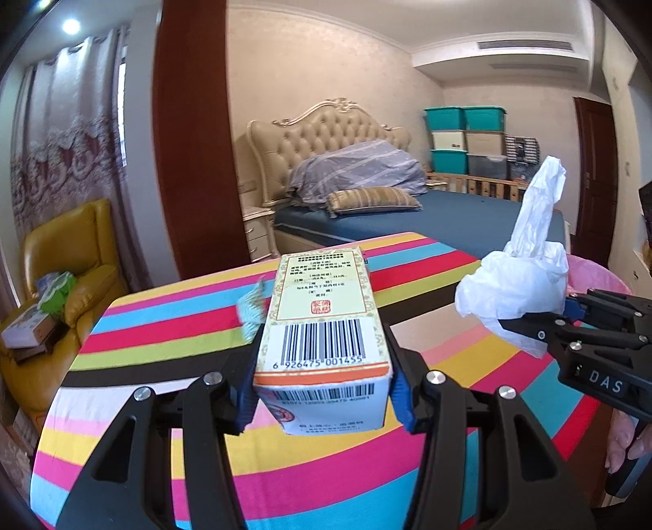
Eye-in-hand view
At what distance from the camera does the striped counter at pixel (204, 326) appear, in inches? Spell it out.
thirteen inches
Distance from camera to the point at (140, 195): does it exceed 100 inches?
no
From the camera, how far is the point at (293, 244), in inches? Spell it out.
seventy-two inches
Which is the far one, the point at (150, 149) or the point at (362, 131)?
the point at (362, 131)
